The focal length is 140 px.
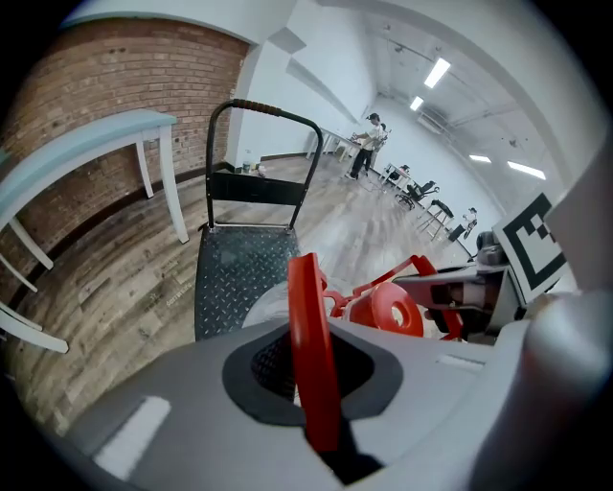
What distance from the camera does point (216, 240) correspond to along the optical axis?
27.76 inches

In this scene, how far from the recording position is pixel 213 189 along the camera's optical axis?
1.828ft

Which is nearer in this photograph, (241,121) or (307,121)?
(307,121)

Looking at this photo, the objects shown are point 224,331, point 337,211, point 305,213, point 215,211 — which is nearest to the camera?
point 224,331

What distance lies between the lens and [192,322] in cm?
54.8

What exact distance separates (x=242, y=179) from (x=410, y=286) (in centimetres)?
68.5

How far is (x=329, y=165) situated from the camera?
308.8 cm

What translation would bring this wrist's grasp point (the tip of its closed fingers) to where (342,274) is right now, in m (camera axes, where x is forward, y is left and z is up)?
(0.996, -0.289, -0.179)

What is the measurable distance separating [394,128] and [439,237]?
4151mm

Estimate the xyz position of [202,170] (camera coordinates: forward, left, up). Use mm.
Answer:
(1224, 1075, 793)

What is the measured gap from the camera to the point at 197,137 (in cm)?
96.0

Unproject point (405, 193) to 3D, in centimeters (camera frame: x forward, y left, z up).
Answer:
(440.7, -363.3, 188.9)

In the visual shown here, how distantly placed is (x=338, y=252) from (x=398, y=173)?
4.398 meters

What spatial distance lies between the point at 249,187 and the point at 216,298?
51.6cm

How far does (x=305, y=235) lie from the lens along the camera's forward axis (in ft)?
4.073

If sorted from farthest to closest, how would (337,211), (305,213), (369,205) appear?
1. (369,205)
2. (337,211)
3. (305,213)

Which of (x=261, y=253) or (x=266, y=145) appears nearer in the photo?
(x=261, y=253)

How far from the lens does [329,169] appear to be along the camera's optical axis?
2.872 meters

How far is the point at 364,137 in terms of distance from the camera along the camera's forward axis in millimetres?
2511

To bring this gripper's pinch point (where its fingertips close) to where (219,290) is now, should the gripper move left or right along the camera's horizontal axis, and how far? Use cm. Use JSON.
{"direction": "left", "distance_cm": 38.0}

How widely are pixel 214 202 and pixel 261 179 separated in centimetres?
75.5

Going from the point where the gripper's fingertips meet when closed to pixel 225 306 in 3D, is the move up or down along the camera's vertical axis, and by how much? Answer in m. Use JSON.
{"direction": "down", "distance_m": 0.201}

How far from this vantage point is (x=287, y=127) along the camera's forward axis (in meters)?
1.872

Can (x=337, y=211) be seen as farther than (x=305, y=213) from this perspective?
Yes

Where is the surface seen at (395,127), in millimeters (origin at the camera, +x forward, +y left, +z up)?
(3843, -3286, 4323)

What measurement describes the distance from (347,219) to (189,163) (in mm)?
1827

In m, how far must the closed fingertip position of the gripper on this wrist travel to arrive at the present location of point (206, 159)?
0.671
